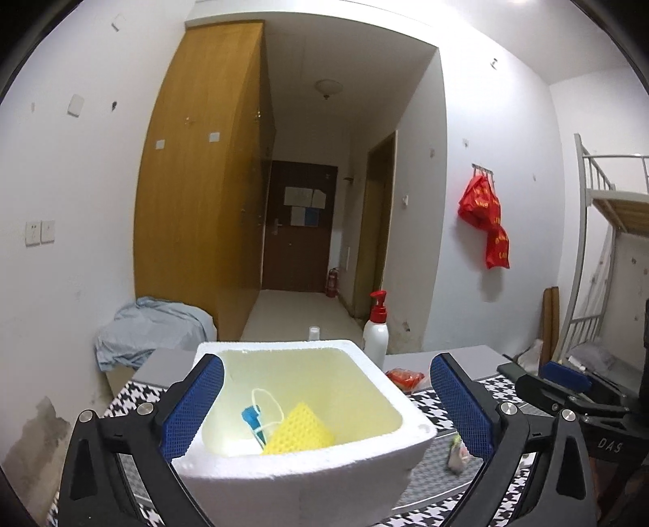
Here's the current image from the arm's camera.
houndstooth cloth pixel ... (428, 404)
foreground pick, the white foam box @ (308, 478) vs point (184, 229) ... white foam box @ (308, 478)
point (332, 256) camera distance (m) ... 3.96
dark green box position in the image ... not found
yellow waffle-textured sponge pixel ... (298, 432)
